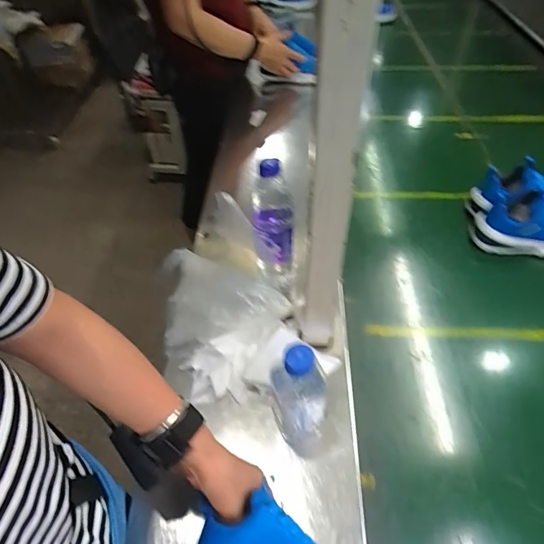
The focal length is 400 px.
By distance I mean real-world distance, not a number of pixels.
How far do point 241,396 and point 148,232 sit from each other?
165.7cm

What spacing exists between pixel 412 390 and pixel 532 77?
101.9cm

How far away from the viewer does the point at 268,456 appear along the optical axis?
1.654 feet

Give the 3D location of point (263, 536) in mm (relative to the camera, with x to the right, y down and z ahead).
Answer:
(-8, 244, 370)

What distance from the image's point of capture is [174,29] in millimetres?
958

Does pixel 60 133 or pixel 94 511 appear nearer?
pixel 94 511

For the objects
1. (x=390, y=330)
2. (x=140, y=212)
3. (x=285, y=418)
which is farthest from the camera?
(x=140, y=212)

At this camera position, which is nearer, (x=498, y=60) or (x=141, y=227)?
(x=498, y=60)

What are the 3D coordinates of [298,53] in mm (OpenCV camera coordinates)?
(74, -620, 1139)

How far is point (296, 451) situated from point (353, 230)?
47.0 cm

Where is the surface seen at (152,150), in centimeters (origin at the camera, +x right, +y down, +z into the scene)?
(-58.8, -59.8, 197.4)

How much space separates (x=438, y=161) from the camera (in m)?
1.128

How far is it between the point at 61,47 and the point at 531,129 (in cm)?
244.0

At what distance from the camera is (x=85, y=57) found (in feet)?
7.891

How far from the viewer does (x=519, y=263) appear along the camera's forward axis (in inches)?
28.94

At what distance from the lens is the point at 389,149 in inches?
45.76

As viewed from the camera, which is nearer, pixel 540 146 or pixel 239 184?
pixel 239 184

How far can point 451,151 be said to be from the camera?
1070mm

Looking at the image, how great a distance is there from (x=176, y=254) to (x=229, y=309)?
0.720ft

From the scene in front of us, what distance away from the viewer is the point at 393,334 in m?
0.635

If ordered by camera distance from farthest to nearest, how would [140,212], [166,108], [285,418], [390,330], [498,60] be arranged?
[140,212] → [166,108] → [498,60] → [390,330] → [285,418]

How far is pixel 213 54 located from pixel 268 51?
0.158 meters

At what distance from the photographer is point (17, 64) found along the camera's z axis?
2099mm
